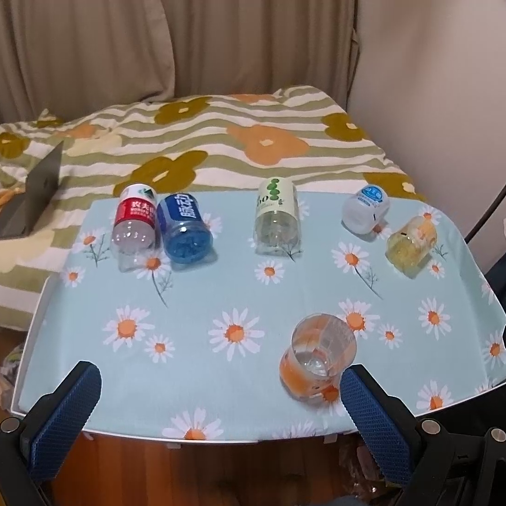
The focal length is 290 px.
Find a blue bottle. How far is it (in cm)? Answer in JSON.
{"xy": [186, 237], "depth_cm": 35.4}
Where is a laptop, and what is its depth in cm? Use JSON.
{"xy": [16, 220], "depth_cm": 74.8}
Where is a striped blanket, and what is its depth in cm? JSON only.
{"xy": [199, 143], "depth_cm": 87.4}
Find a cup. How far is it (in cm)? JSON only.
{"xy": [322, 347], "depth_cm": 29.4}
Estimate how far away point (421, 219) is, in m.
0.360
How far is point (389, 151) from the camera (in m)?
1.020
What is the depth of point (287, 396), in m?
0.283
